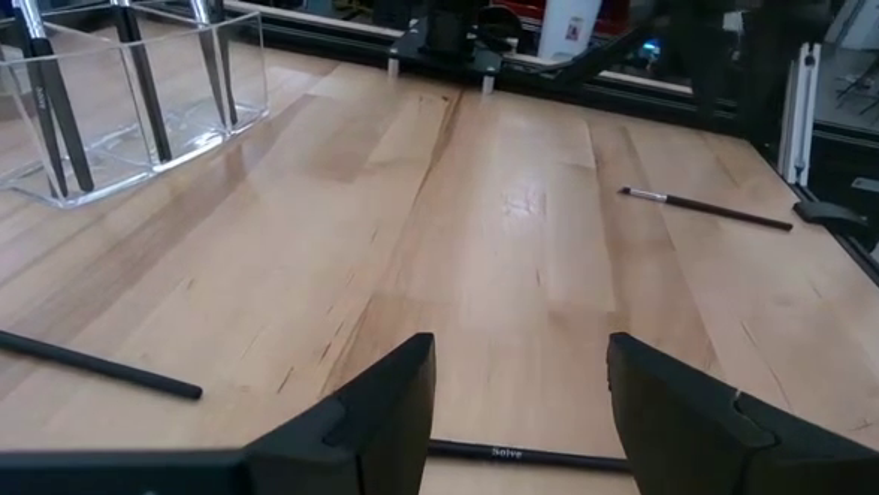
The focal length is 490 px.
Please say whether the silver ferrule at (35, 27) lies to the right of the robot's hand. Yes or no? No.
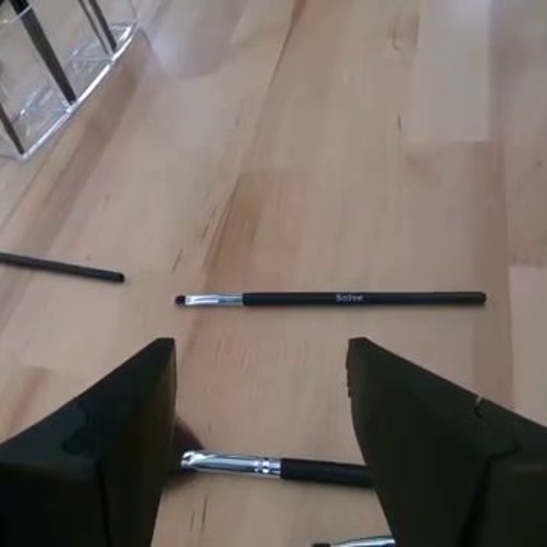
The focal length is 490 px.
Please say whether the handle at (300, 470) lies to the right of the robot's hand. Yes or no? Yes.
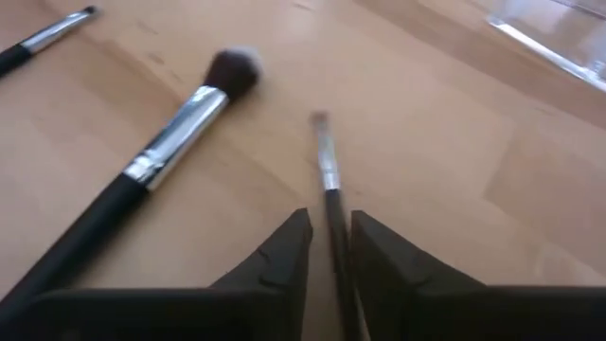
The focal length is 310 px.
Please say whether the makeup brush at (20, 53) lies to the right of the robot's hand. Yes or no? No.
